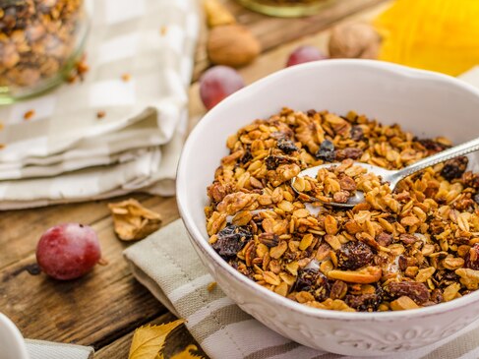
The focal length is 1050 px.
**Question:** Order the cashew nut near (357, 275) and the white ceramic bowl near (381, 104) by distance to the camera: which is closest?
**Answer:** the cashew nut

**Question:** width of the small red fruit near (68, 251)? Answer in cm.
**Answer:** ~2.4 cm

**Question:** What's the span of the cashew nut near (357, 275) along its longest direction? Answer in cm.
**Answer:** ~2.0 cm

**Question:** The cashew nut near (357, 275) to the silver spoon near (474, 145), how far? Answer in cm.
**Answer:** ~8.0 cm

